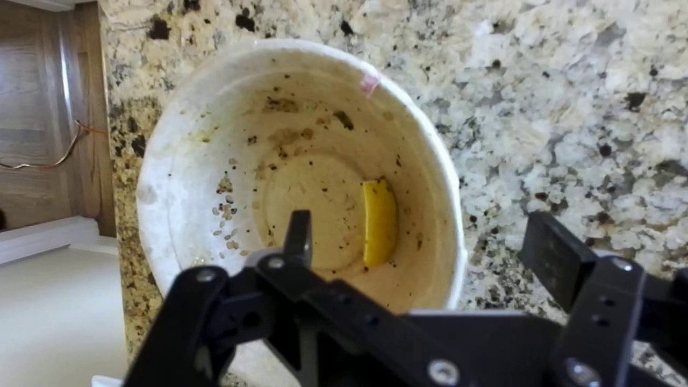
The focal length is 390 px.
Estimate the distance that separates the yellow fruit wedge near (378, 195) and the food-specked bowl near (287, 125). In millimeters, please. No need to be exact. 73 millimetres
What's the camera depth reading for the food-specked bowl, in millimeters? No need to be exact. 251 millimetres
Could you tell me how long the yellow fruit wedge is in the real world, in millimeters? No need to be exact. 55 millimetres
